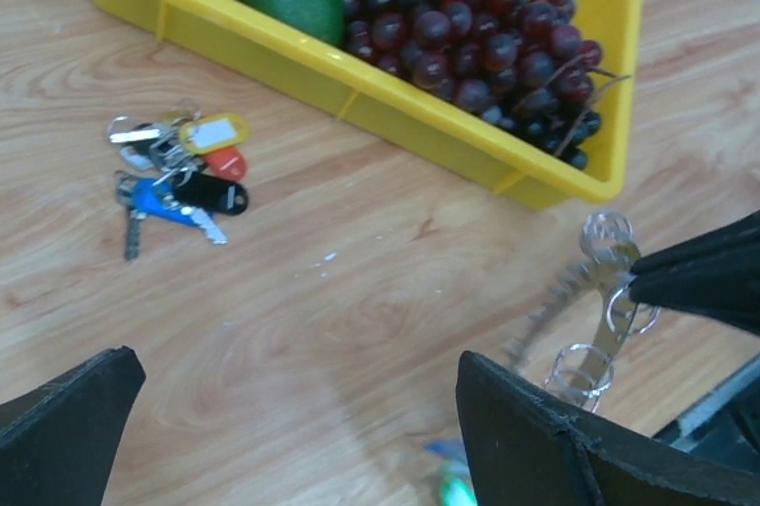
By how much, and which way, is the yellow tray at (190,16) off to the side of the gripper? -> For the yellow tray: 6.2 centimeters to the left.
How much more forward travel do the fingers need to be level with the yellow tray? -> That'd be 25.6 centimeters.
